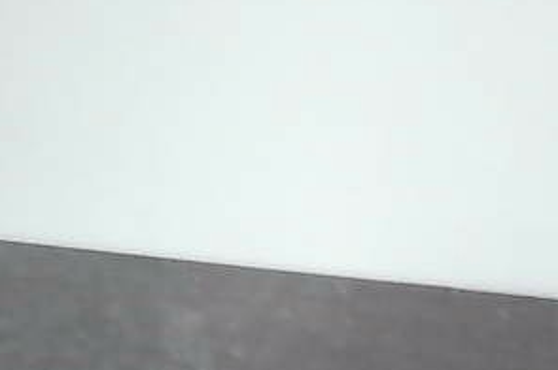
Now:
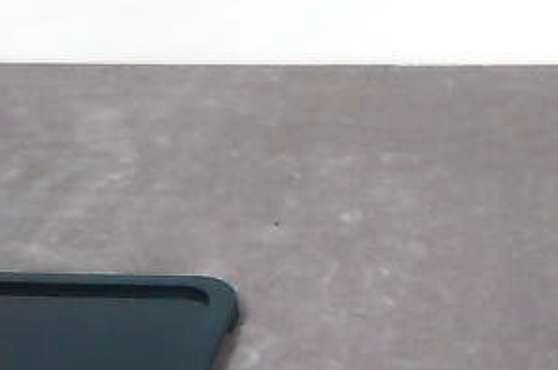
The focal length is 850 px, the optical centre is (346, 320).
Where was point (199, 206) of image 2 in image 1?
out of view
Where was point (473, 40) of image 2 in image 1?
[527, 275]
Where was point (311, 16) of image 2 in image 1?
[381, 240]
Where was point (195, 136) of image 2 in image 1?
[267, 352]
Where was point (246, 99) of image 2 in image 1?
[316, 314]
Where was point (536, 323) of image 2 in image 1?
out of view
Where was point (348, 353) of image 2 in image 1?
out of view
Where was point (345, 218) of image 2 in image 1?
out of view
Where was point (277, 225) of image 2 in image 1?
out of view
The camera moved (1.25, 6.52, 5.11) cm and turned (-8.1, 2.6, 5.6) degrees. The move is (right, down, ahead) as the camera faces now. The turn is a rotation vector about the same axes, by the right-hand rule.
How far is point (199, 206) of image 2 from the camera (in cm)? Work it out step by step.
Same point in image 1: out of view, so can't triangulate
Depth by eye: about 47.9 cm
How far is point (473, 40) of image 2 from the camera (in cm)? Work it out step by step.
Same point in image 1: (527, 275)
Lens distortion: small
Corrected for the turn = (527, 275) rotated by (8.1, -2.6, -5.6) degrees = (479, 138)
Shift in y = 138 - 40 = 98 px
Pixels from centre = 138 - 320 = -182 px
Depth = (focal length * move down - pixels from centre * move ahead) / shift = (850 * 6.52 - (-182) * 5.11) / 98 = (5542 - (-930.02)) / 98 = 6472.02 / 98 = 66.0 cm
